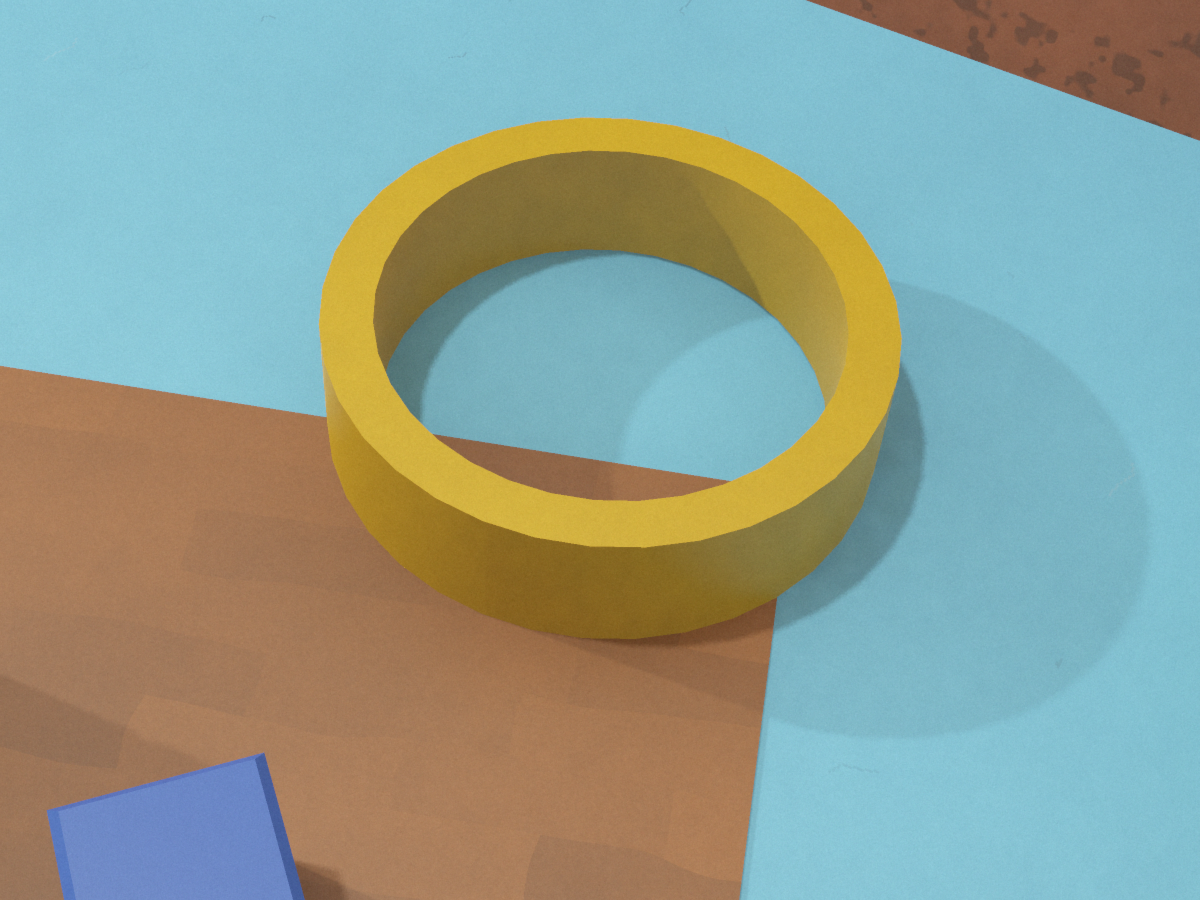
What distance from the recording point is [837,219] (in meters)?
0.332

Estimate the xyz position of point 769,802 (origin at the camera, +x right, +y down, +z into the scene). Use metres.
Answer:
(0.025, 0.052, 0.290)

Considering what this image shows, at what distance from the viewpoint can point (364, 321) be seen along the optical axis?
0.312m

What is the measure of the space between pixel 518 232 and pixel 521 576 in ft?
0.260

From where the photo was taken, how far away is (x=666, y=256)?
0.357m

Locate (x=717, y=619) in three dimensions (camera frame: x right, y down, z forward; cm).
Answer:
(1.8, 2.6, 30.8)

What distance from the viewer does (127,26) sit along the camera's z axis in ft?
1.285

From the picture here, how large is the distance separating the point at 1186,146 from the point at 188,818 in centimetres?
24.0

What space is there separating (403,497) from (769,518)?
5.5cm

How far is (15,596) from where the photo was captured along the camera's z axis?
0.305 meters

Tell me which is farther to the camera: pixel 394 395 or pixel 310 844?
pixel 394 395

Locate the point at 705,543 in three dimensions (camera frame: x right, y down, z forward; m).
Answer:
(0.015, 0.014, 0.290)

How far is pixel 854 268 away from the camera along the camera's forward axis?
32.5 cm

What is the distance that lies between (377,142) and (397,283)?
0.177 ft

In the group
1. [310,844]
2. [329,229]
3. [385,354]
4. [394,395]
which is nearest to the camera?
[310,844]

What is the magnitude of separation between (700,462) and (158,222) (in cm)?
11.0

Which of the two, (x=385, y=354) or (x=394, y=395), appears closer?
(x=394, y=395)

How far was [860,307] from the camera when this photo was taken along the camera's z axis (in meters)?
0.320

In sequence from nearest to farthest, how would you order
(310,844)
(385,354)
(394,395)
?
(310,844), (394,395), (385,354)

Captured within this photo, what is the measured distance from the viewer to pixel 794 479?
11.68 inches

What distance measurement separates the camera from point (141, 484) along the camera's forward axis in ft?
1.049

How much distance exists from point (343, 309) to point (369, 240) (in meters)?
0.016

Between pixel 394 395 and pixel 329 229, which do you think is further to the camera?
pixel 329 229
